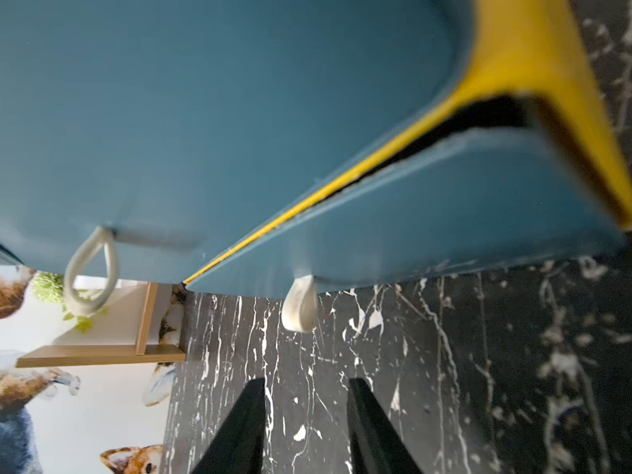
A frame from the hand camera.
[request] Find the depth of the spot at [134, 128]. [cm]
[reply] Its depth is about 3.8 centimetres.
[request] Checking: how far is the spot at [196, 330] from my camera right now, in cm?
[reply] About 43.0 centimetres from the camera.
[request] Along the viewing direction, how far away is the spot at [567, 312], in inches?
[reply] The depth is 3.1 inches.
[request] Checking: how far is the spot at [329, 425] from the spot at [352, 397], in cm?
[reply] Straight line: 7.3 centimetres.
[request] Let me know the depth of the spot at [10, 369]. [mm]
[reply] About 444 millimetres.
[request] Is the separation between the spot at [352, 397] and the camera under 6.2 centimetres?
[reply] No
